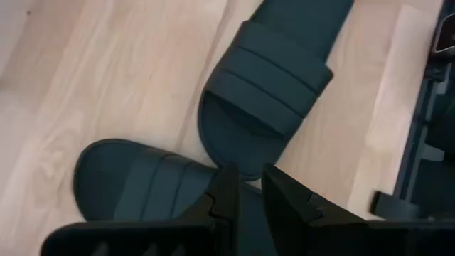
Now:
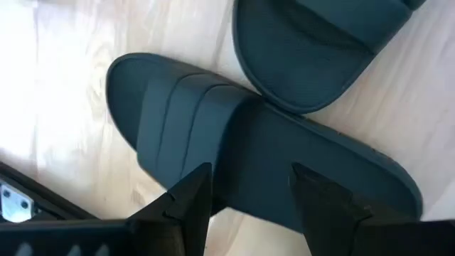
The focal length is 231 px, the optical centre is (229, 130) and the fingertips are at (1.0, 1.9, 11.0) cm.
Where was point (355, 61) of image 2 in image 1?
[277, 146]
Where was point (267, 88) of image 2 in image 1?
[224, 162]
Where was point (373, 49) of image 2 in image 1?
[286, 138]
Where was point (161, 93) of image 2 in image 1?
[146, 170]
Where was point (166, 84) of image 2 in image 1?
[149, 162]
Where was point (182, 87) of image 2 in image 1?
[165, 164]
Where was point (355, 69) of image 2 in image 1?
[278, 150]
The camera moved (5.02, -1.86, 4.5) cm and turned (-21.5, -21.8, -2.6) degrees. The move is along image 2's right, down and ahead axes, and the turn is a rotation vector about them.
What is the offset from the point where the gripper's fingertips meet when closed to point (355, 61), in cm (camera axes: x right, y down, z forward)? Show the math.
In image 1: (277, 146)
Lens distortion: small
Without the rotation = (277, 146) rotated by (21.5, 21.8, 2.6) degrees = (390, 56)
Shift in x = 390 - 355 = 35 px
Pixels from centre = 390 - 229 = 161 px
Depth = (focal length × move right - pixels from centre × move ahead) / shift = (231 × 5.02 - 161 × 4.5) / 35 = (1159.62 - 724.5) / 35 = 435.12 / 35 = 12.4 cm
Right of the camera = (x - centre x) × depth / focal length = (355 - 229) × 12.4 / 231 = 6.8 cm
Down from the camera = (y - centre y) × depth / focal length = (61 - 130) × 12.4 / 231 = -3.7 cm
Offset = (right, down, depth) - fingertips = (6.8, -3.7, 12.4) - (1.0, 1.9, 11.0) = (5.8, -5.6, 1.4) cm
Between the fingers? no
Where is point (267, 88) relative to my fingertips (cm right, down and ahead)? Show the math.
In image 1: (224, 162)
Lens distortion: small
Without the rotation = (224, 162) rotated by (21.5, 21.8, 2.6) degrees = (318, 74)
Shift in x = 318 - 267 = 51 px
Pixels from centre = 318 - 229 = 89 px
Depth = (focal length × move right - pixels from centre × move ahead) / shift = (231 × 5.02 - 89 × 4.5) / 51 = (1159.62 - 400.5) / 51 = 759.12 / 51 = 14.9 cm
Right of the camera = (x - centre x) × depth / focal length = (267 - 229) × 14.9 / 231 = 2.5 cm
Down from the camera = (y - centre y) × depth / focal length = (88 - 130) × 14.9 / 231 = -2.7 cm
Offset = (right, down, depth) - fingertips = (2.5, -2.7, 14.9) - (1.0, 1.9, 11.0) = (1.5, -4.6, 3.9) cm
Between the fingers? no
